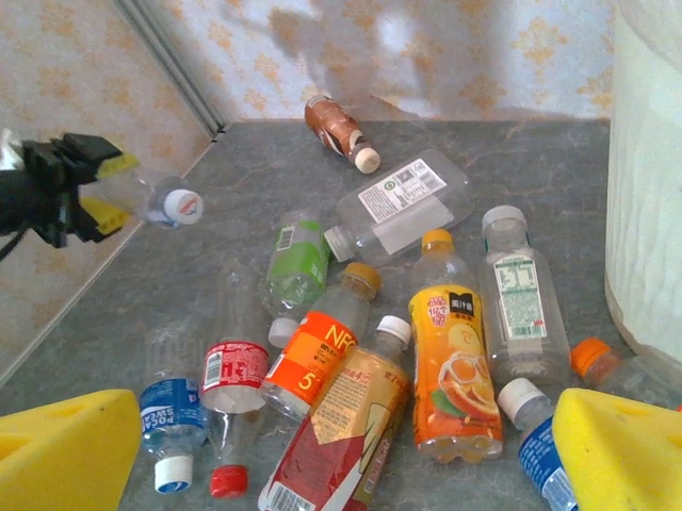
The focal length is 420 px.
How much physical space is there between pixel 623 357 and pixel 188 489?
15.63 inches

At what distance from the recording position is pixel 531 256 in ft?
1.134

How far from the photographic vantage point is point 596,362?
0.987 feet

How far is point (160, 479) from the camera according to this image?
362 millimetres

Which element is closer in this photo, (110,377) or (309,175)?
(110,377)

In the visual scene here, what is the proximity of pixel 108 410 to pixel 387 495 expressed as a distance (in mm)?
301

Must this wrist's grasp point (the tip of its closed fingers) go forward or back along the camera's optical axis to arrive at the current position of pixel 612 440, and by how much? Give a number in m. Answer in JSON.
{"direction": "back", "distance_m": 0.018}

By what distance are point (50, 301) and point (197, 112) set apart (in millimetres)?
448

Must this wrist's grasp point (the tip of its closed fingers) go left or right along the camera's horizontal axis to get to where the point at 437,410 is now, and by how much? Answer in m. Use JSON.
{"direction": "right", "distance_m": 0.064}

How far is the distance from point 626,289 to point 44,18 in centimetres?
82.9

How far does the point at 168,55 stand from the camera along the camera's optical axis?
764 mm

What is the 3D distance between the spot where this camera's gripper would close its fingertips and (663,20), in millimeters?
179

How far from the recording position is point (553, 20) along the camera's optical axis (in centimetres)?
43.7

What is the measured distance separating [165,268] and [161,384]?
0.253 m

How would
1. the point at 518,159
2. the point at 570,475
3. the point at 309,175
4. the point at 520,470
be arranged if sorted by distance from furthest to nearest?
the point at 309,175
the point at 518,159
the point at 520,470
the point at 570,475

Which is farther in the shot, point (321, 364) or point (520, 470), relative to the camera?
point (321, 364)

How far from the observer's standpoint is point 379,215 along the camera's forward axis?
0.448m

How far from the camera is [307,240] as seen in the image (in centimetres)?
45.8

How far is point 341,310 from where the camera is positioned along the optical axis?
38.9 cm

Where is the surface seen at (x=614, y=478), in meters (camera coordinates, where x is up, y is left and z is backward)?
(-0.041, -0.049, -0.075)

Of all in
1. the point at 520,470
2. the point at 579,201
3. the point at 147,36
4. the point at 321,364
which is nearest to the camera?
the point at 520,470

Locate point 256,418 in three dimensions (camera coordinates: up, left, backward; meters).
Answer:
(-0.155, 0.083, -0.385)

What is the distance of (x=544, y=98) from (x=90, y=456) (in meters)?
0.569

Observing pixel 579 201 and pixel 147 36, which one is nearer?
pixel 579 201

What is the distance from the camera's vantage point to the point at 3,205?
0.356m

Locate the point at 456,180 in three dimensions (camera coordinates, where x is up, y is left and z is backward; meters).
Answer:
(0.075, -0.117, -0.437)

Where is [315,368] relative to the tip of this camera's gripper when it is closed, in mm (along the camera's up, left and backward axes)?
(-65, 26, -262)
